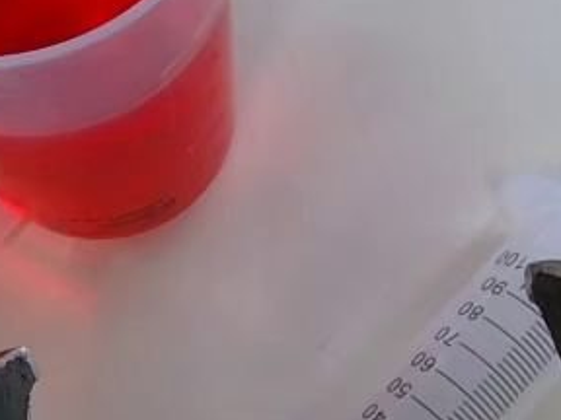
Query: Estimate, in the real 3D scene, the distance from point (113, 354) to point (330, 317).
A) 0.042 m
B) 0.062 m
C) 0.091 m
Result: B
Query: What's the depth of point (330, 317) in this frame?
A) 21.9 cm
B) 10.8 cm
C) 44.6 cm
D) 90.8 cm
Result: A
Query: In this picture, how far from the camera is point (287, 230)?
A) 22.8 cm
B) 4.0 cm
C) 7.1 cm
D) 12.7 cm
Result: A
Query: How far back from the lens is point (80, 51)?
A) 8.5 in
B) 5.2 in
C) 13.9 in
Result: B
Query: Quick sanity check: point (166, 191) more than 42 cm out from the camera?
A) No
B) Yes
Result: A
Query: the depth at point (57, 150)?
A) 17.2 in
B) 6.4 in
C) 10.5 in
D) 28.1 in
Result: B
